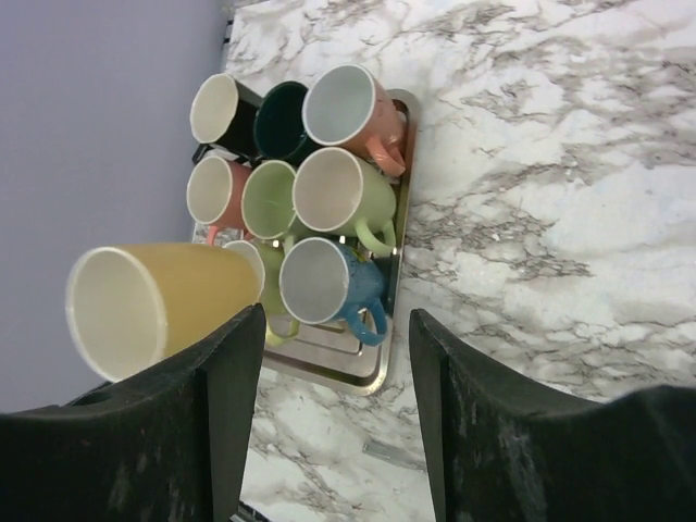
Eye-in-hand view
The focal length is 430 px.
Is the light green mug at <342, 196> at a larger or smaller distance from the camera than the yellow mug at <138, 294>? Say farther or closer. farther
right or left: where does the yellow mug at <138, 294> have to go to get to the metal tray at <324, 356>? right
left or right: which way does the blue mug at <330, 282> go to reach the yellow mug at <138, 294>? left
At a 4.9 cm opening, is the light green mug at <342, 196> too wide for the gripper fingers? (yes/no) Yes
